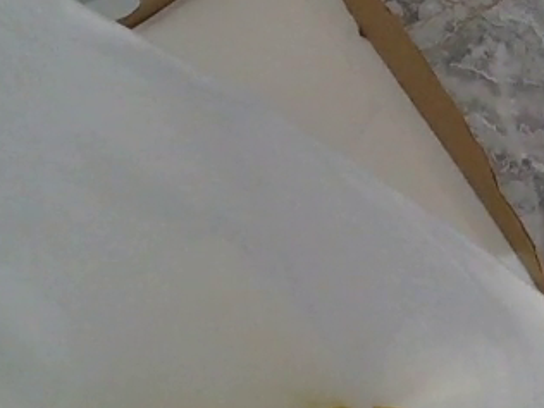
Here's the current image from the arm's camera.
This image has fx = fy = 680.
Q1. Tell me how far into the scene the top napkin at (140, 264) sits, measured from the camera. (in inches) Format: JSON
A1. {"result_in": 4.5}

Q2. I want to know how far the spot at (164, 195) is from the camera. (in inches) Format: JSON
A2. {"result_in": 4.6}

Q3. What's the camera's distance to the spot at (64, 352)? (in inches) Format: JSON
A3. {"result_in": 4.3}

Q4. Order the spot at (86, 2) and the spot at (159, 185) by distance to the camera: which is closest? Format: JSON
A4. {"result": "spot at (159, 185)"}

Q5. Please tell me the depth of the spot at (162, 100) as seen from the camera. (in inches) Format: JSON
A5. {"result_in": 4.8}

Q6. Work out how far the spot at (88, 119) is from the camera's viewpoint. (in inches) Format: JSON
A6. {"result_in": 4.6}

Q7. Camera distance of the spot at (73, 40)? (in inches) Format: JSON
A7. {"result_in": 4.7}

